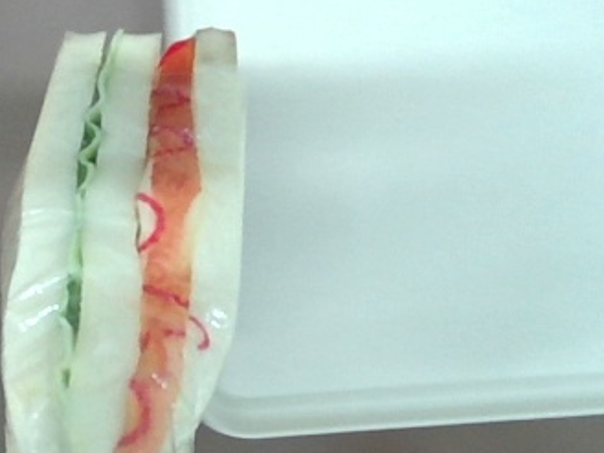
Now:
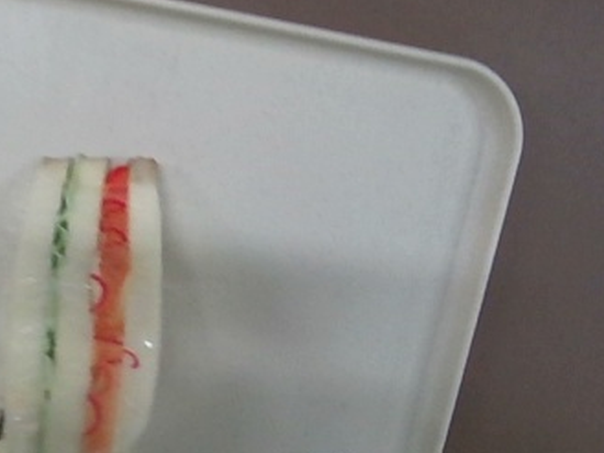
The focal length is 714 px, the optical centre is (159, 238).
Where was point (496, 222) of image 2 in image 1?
out of view
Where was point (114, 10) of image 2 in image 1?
out of view
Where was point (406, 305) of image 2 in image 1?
out of view
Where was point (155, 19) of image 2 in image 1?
out of view
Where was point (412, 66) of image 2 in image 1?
out of view
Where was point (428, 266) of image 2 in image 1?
out of view
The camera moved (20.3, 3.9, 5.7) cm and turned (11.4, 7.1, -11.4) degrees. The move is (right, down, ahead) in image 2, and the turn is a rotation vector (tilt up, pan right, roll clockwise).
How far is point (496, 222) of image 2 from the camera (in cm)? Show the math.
In image 1: out of view, so can't triangulate
Depth ≈ 30.0 cm
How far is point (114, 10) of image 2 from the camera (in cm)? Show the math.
In image 1: out of view, so can't triangulate
Depth ≈ 27.6 cm
